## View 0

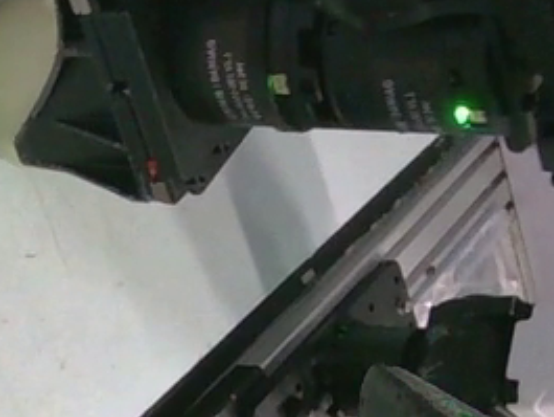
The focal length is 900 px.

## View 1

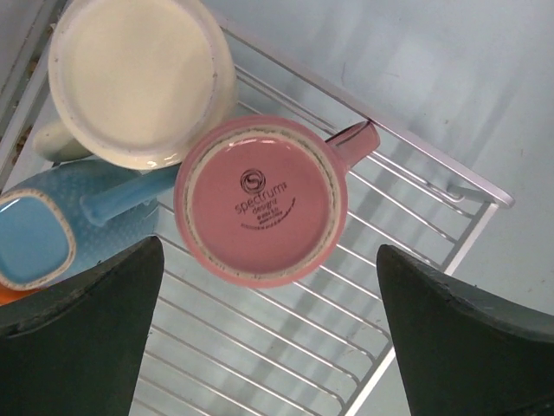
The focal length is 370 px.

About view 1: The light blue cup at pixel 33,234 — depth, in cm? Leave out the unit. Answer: 19.0
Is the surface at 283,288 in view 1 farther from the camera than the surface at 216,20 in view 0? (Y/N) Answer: Y
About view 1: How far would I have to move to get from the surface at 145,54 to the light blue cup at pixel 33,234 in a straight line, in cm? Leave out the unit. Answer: 11.1
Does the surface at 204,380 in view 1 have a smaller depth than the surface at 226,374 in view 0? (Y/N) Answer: Y
